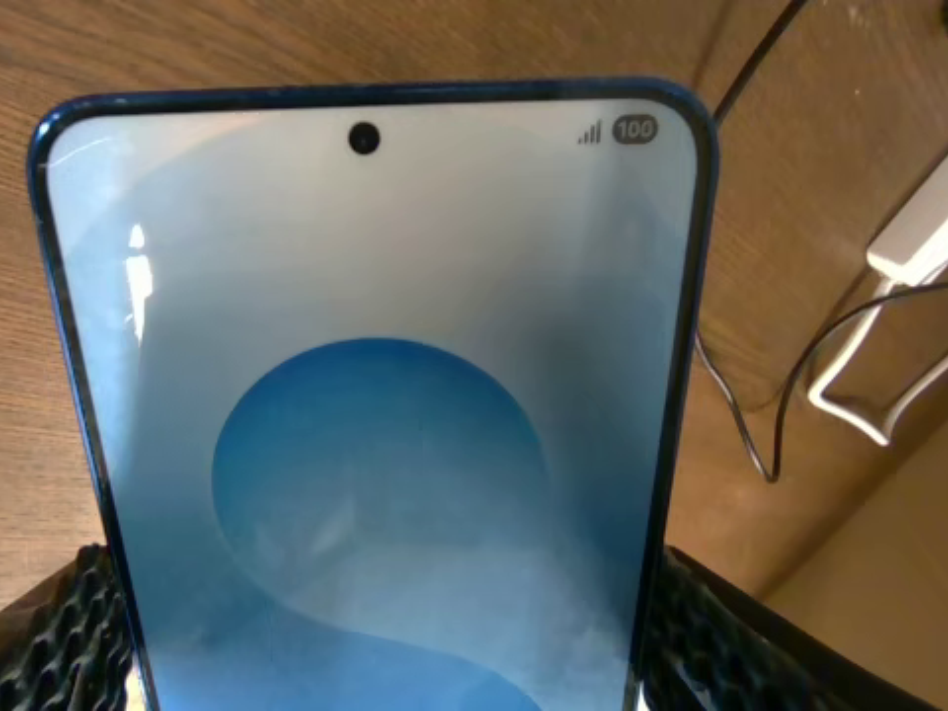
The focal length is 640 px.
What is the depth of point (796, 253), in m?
0.37
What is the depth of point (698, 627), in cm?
7.7
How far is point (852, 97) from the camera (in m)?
0.31
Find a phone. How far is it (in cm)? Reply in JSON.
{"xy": [376, 269], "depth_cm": 7.5}
